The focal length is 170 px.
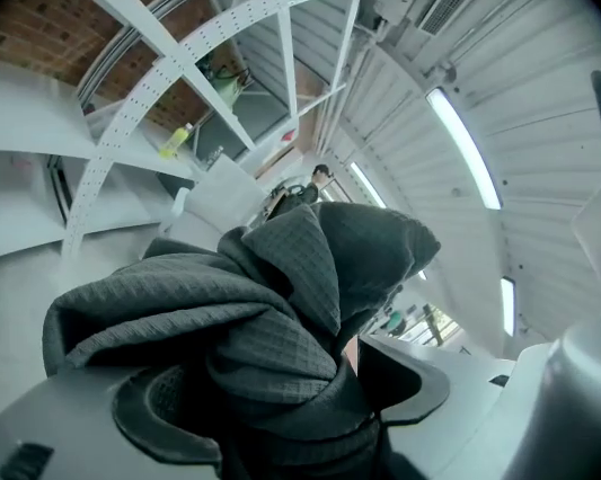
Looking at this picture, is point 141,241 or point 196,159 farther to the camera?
point 196,159

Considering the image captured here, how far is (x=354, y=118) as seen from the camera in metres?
2.94

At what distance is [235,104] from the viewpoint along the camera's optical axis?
1304 millimetres

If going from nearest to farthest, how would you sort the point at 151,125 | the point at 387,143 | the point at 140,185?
the point at 151,125 < the point at 140,185 < the point at 387,143

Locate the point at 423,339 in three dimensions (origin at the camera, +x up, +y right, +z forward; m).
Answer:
(-3.219, 4.189, 4.513)

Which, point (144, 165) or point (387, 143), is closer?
point (144, 165)

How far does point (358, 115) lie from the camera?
9.117 feet

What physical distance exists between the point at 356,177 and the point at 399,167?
6.902 ft

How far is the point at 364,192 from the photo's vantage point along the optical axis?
5.24 metres

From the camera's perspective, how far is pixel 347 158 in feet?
14.30

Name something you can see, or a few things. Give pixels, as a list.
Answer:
- grey cloth (272, 305)

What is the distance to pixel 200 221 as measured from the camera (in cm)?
108.6

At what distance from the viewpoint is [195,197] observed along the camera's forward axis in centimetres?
99.5

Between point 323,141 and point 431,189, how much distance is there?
8.954 ft

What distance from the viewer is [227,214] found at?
118.6 centimetres

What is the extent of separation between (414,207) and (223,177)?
12.297 feet

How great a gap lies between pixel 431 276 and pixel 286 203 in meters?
4.35

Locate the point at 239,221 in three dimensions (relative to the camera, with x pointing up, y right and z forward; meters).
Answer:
(0.149, -0.466, 1.264)
